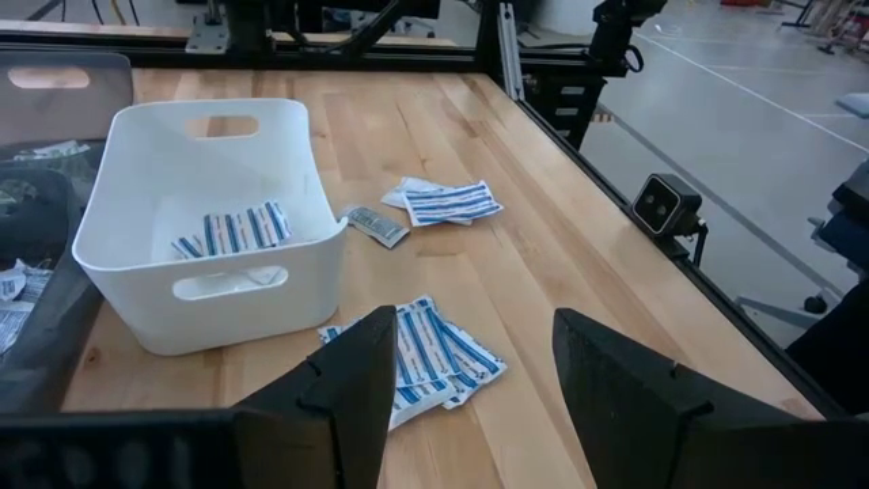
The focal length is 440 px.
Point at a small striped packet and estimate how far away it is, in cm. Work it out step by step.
Position in the image: (466, 203)
Edges: (408, 210), (493, 198)
Size in the image = √((493 - 408)² + (210 - 198)²) = 86 px
Physical size ≈ 8.6 cm
Distance from the camera = focal length × physical size / size in the image = 440 × 8.6 / 86 = 44.0 cm
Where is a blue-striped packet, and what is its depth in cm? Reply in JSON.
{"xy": [417, 398], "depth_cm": 25.9}
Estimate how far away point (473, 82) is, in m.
0.694
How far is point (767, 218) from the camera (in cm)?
212.7
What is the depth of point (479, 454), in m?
0.246
